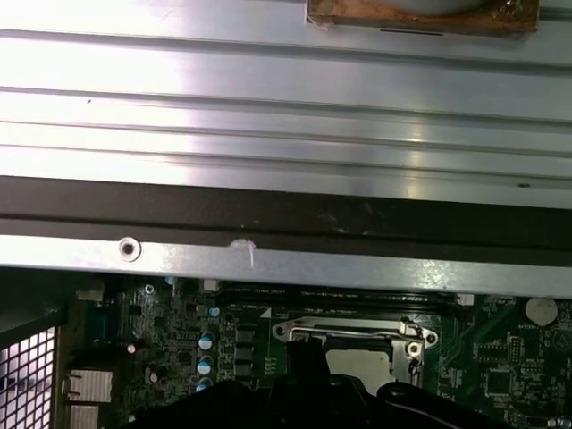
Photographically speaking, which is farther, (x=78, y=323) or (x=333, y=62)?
(x=333, y=62)

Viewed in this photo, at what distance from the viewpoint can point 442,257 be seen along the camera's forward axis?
0.07m

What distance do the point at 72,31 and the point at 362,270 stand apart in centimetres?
27.5

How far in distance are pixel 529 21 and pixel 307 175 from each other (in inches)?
7.26

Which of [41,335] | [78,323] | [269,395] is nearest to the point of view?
[269,395]

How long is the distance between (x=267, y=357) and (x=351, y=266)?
0.17m

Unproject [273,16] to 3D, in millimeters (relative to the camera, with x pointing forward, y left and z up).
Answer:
(245, 7, 141)

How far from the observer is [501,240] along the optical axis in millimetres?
71

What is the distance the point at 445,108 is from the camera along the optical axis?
248mm

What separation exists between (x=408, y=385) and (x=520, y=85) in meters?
0.24

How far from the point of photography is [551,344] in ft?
0.73

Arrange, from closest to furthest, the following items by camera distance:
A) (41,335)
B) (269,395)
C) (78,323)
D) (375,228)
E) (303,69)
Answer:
(375,228), (269,395), (41,335), (78,323), (303,69)

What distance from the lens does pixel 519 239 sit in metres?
0.07

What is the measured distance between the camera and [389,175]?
0.25m

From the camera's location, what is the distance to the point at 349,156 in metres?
0.25

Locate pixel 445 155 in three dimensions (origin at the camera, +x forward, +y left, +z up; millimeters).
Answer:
(251, -115, 45)

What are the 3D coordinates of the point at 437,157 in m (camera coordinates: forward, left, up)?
(0.251, -0.109, 0.043)

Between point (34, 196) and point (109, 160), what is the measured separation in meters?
0.19

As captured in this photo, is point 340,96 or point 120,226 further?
point 340,96

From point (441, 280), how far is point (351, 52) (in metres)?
0.22

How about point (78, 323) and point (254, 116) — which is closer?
point (78, 323)

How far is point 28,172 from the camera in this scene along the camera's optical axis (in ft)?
0.79

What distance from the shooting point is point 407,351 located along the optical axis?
0.21 meters
